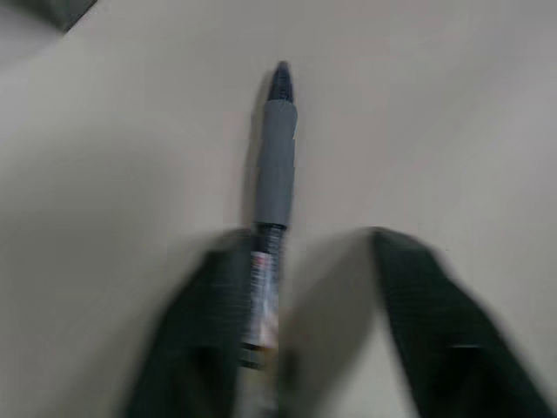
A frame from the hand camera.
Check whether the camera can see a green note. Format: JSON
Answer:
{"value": false}
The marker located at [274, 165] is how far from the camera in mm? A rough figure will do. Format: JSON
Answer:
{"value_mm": 106}
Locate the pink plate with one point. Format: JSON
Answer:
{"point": null}
